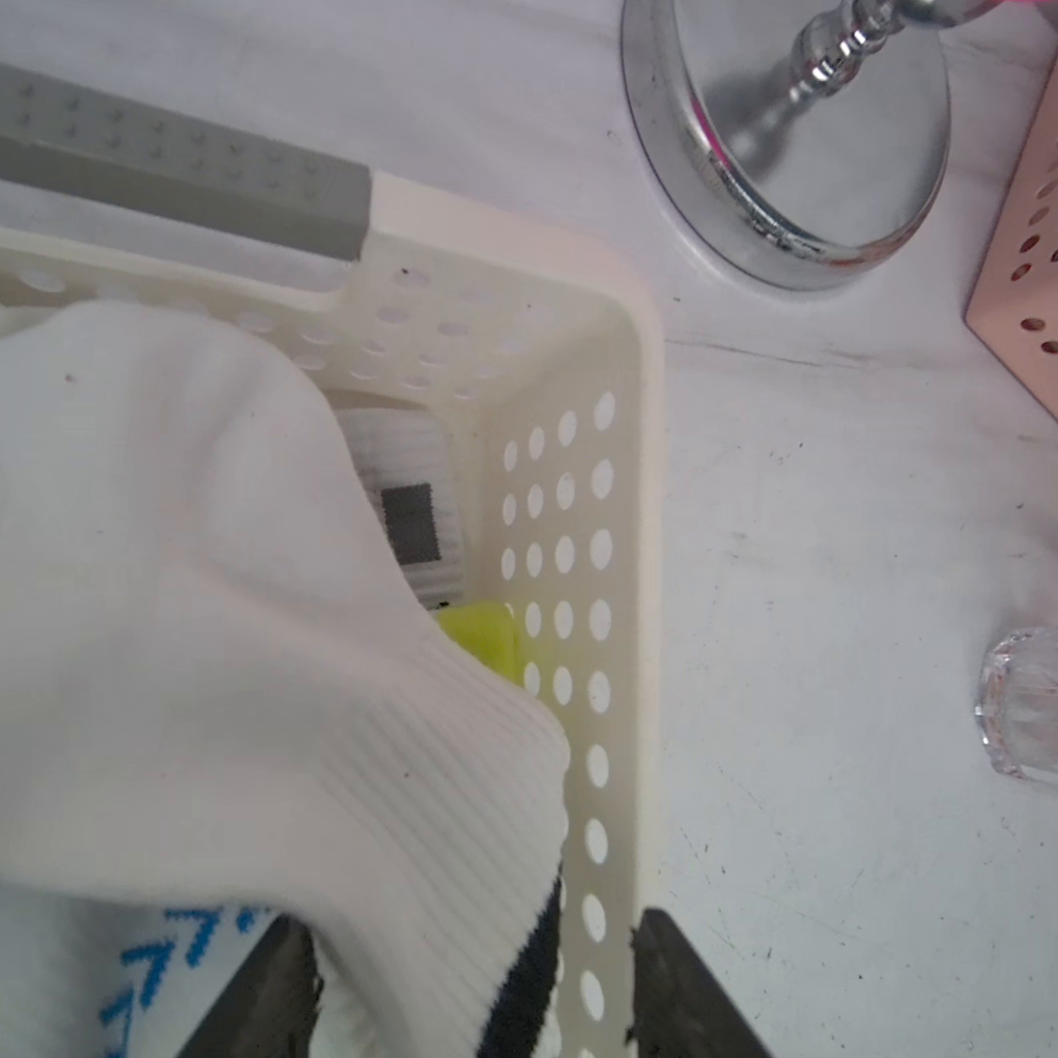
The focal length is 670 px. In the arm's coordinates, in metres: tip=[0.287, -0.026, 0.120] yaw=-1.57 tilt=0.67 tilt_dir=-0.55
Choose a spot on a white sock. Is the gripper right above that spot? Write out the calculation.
White sock: at (25, 598)
Spot straight below the gripper: (309, 779)
Offset right in the image ≈ -0.057 m
Offset up in the image ≈ 0.045 m
Image right, in the arm's axes = (cos(yaw), sin(yaw)) = (cos(-1.57), sin(-1.57)) = (0.001, -1.000)
Image up, in the arm's axes = (-sin(yaw), cos(yaw)) = (1.000, 0.001)
Move = offset right * image right + offset up * image up = -0.057 * (0.001, -1.000) + 0.045 * (1.000, 0.001) = (0.045, 0.057) m
Target = tip + move = (0.287, -0.026) + (0.045, 0.057) = (0.332, 0.031) m
Distance to move = sqrt(0.045^2 + 0.057^2) = 0.073 m
Lined up (within 0.02 m)? 0.073 >= 0.02, so no
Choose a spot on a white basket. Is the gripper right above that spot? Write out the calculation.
White basket: at (632, 370)
Spot straight below the gripper: (309, 779)
Offset right in the image ≈ 0.052 m
Offset up in the image ≈ 0.091 m
Image right, in the arm's axes = (cos(yaw), sin(yaw)) = (cos(-1.57), sin(-1.57)) = (0.001, -1.000)
Image up, in the arm's axes = (-sin(yaw), cos(yaw)) = (1.000, 0.001)
Move = offset right * image right + offset up * image up = 0.052 * (0.001, -1.000) + 0.091 * (1.000, 0.001) = (0.091, -0.052) m
Target = tip + move = (0.287, -0.026) + (0.091, -0.052) = (0.378, -0.078) m
Distance to move = sqrt(0.091^2 + (-0.052)^2) = 0.105 m
Lined up (within 0.02 m)? 0.105 >= 0.02, so no
